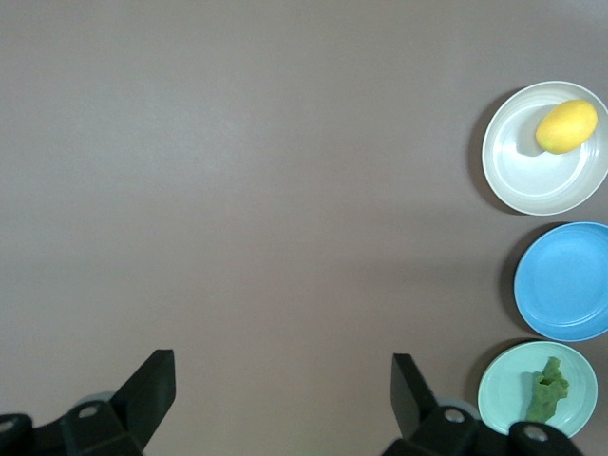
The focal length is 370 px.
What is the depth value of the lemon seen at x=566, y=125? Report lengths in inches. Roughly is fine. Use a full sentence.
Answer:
The estimated depth of the lemon seen at x=566, y=125 from the camera is 20in.
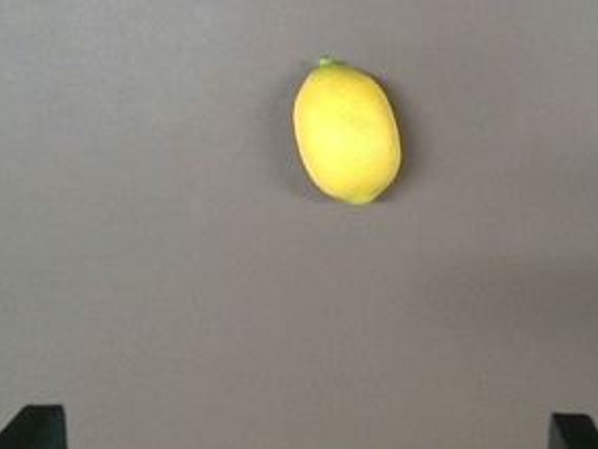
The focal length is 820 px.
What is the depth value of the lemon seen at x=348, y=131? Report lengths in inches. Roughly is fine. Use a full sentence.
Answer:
The estimated depth of the lemon seen at x=348, y=131 from the camera is 19in.
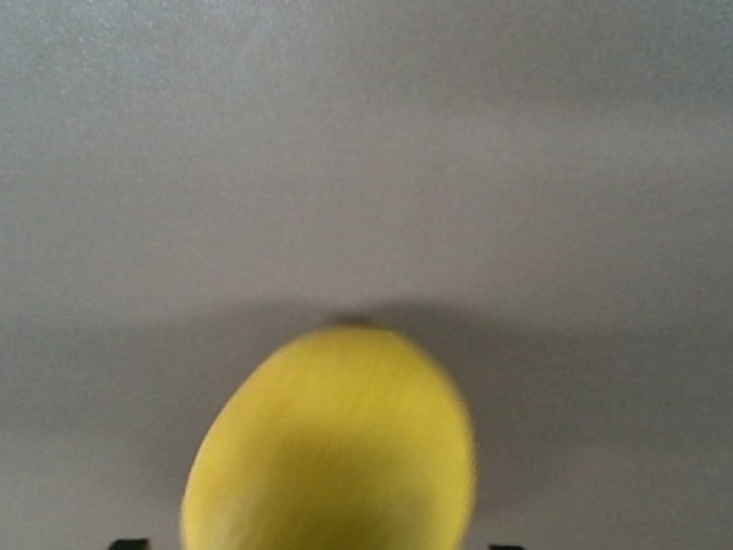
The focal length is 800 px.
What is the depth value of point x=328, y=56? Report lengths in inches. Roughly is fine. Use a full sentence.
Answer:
The estimated depth of point x=328, y=56 from the camera is 8in.
